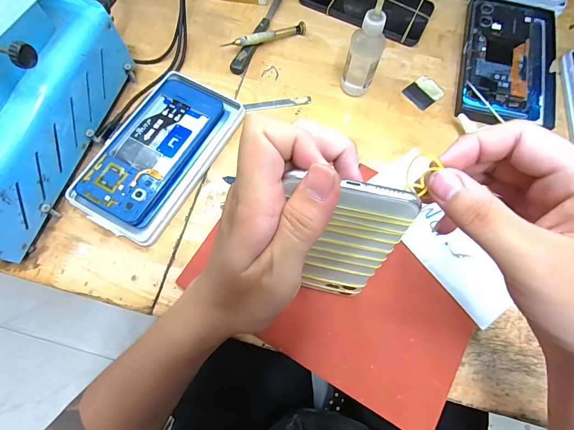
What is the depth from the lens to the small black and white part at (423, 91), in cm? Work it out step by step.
Edges: (411, 102), (436, 83)
Real size across the line of sight ≈ 3.7 cm
Size in pixels = √((436 − 411)² + (102 − 83)²) = 31 px
Focal length ≈ 330 px
Distance from the camera = focal length × real size ÷ size in pixels = 330 × 3.7 ÷ 31 = 39.4 cm
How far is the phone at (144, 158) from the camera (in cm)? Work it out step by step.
Edges: (206, 86), (102, 227)
Real size across the line of sight ≈ 18.4 cm
Size in pixels = √((206 − 102)² + (227 − 86)²) = 175 px
Distance from the camera = focal length × real size ÷ size in pixels = 330 × 18.4 ÷ 175 = 34.7 cm
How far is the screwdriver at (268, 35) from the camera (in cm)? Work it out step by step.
Edges: (222, 47), (306, 26)
Real size across the line of sight ≈ 10.3 cm
Size in pixels = √((306 − 222)² + (47 − 26)²) = 87 px
Distance from the camera = focal length × real size ÷ size in pixels = 330 × 10.3 ÷ 87 = 39.1 cm
